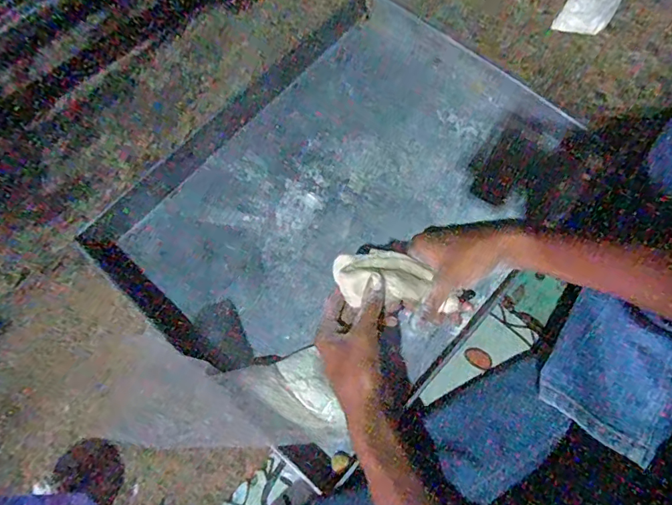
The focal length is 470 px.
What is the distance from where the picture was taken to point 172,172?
648 millimetres

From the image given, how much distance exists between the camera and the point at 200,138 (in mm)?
653

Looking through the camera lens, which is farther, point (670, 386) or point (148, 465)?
point (148, 465)

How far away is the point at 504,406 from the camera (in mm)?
445

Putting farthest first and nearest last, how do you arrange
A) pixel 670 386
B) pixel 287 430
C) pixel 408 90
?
pixel 408 90, pixel 287 430, pixel 670 386

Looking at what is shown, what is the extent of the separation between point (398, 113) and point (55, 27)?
18.21 inches

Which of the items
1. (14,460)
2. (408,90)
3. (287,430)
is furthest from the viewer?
(408,90)

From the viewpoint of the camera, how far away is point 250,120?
658mm

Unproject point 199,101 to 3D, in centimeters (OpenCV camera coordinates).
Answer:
(-18.3, -20.4, 66.6)

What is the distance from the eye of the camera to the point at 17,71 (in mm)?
652

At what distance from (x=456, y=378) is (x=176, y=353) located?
0.300m

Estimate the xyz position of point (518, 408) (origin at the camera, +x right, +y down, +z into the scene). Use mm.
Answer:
(177, 151, 438)

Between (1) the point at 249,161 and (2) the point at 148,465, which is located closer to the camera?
(2) the point at 148,465

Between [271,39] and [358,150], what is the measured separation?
0.229 meters

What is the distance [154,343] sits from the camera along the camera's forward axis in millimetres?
520

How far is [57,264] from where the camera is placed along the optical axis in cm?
61.5

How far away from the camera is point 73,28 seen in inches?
26.32

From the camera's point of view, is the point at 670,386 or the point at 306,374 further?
the point at 306,374

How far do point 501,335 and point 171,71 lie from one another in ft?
1.882

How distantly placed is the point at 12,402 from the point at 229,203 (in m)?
0.328

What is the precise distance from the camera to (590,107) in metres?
0.619

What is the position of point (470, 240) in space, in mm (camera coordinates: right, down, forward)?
(163, -14, 559)

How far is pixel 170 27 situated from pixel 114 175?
0.742 ft
